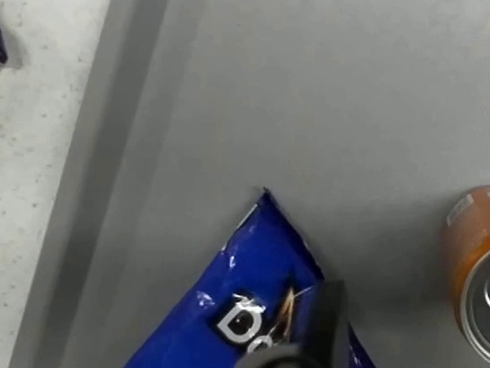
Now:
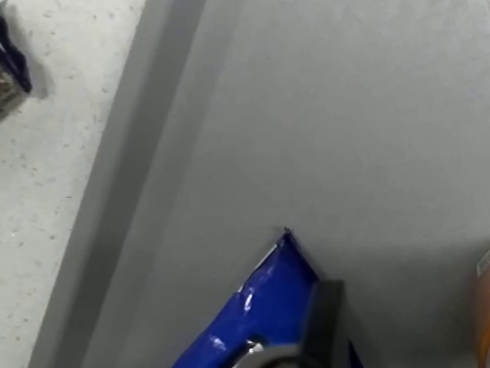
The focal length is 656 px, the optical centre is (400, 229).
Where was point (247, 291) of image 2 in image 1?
[231, 249]
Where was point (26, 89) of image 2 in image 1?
[1, 59]
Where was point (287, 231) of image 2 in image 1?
[266, 191]
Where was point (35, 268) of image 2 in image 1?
[19, 236]
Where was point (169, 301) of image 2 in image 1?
[154, 263]
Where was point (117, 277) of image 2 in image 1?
[101, 242]
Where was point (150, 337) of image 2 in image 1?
[137, 298]
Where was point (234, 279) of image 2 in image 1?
[217, 238]
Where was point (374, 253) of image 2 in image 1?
[349, 209]
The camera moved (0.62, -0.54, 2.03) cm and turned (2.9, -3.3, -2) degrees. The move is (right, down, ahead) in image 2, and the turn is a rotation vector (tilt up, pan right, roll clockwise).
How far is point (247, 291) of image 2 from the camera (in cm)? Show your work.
Same point in image 1: (231, 249)
Lens distortion: small
With the camera's turn undone = (231, 249) rotated by (-2.9, 3.3, 2) degrees = (269, 277)
Disparity in x = 269 - 247 = 22 px
Pixels from centre = 269 - 400 = -131 px
Depth = (focal length · move right - pixels from centre · move ahead) / disparity = (656 · 0.62 - (-131) · 2.03) / 22 = (406.72 - (-265.93)) / 22 = 672.65 / 22 = 30.6 cm
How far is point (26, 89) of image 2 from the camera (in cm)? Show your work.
Same point in image 1: (1, 59)
Lens distortion: small
With the camera's turn undone = (1, 59) rotated by (-2.9, 3.3, 2) degrees = (61, 86)
Disparity in x = 61 - 26 = 35 px
Pixels from centre = 61 - 400 = -339 px
Depth = (focal length · move right - pixels from centre · move ahead) / disparity = (656 · 0.62 - (-339) · 2.03) / 35 = (406.72 - (-688.17)) / 35 = 1094.89 / 35 = 31.3 cm
